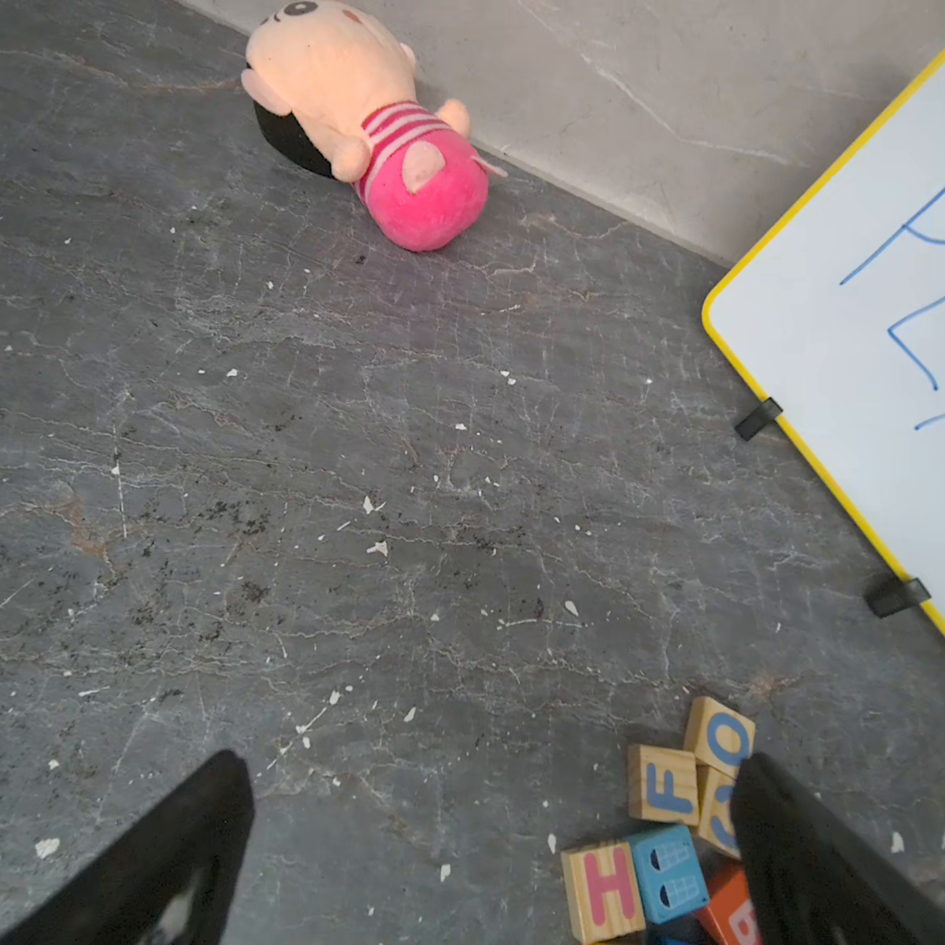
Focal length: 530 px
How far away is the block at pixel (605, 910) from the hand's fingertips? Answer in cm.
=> ~18.8 centimetres.
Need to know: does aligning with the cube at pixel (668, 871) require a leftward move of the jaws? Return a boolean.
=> False
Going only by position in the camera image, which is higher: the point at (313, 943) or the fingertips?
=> The fingertips.
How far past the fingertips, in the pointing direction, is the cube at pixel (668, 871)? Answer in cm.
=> ~7.5 centimetres.
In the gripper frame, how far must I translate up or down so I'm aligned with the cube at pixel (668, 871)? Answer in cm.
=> 16.6 centimetres down.
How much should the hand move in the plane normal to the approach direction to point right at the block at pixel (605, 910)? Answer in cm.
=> 4.4 centimetres right; 17.1 centimetres down.
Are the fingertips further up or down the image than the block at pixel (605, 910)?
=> Up.
